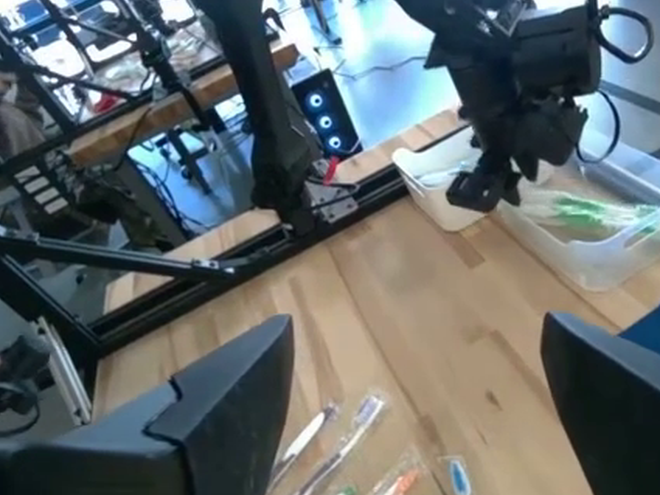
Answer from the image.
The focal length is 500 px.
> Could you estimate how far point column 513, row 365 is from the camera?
19.2in
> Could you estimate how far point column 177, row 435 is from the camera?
2.4in
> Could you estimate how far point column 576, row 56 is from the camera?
15.6in
